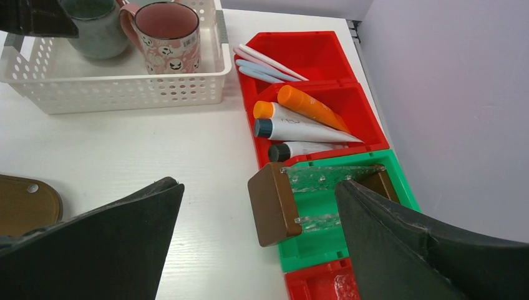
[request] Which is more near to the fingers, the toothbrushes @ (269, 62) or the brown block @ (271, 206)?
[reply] brown block
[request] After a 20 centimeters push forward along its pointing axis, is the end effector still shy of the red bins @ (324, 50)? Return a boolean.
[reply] True
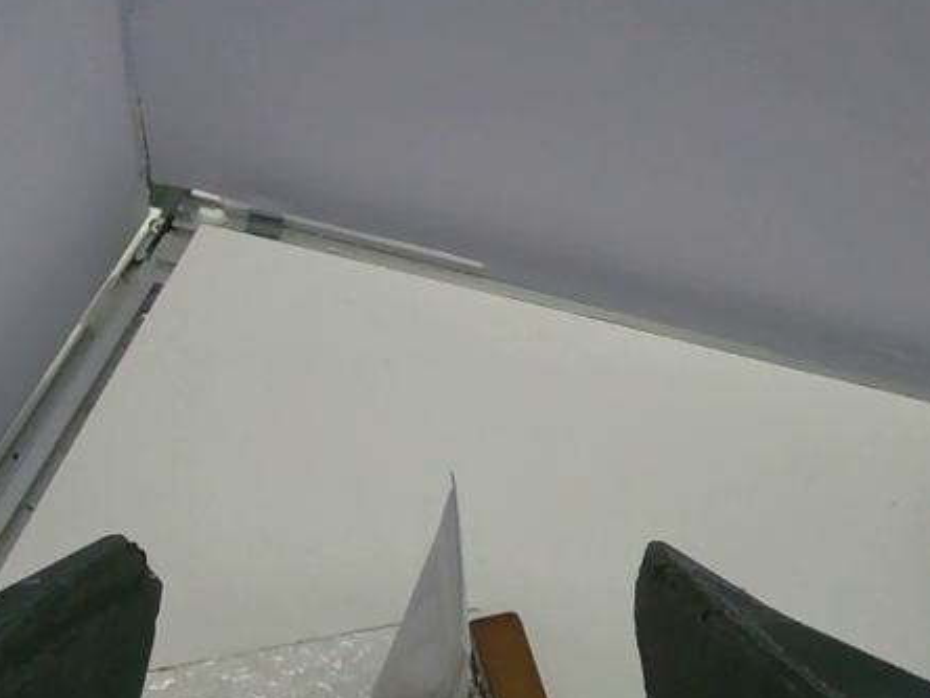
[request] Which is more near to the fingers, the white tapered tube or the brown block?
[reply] white tapered tube
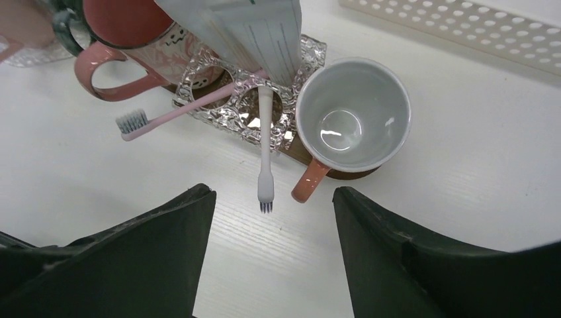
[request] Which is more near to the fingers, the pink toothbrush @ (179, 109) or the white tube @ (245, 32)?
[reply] white tube
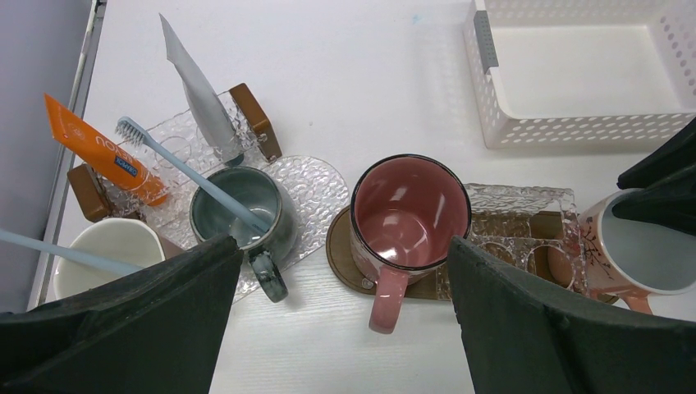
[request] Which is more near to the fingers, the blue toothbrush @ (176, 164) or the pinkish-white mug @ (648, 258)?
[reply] blue toothbrush
